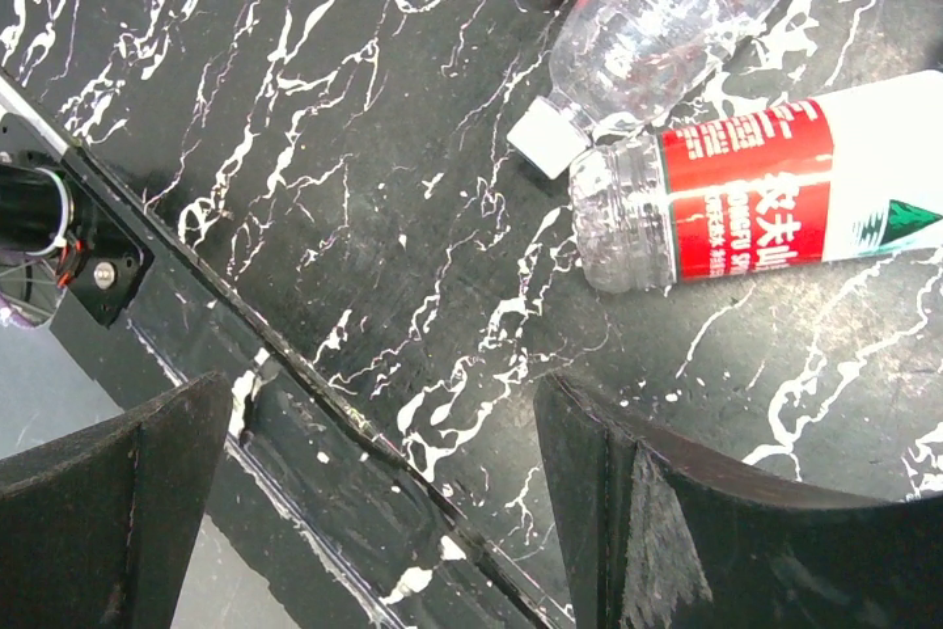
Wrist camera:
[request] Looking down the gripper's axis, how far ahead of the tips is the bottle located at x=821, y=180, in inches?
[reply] about 2.9 inches
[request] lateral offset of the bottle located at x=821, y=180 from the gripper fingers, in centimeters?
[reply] 14.9 centimeters right
